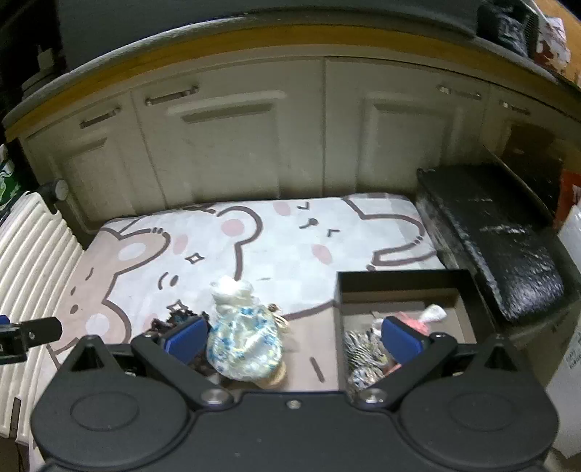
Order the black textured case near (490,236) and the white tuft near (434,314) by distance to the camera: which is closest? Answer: The white tuft
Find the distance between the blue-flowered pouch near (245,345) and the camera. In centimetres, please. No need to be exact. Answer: 29 cm
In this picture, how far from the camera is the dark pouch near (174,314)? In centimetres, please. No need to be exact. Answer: 32 cm
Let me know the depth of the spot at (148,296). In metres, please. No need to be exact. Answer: 0.40 m
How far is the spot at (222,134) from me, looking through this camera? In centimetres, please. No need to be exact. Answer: 46 cm
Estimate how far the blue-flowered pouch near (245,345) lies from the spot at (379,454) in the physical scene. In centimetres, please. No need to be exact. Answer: 27 cm
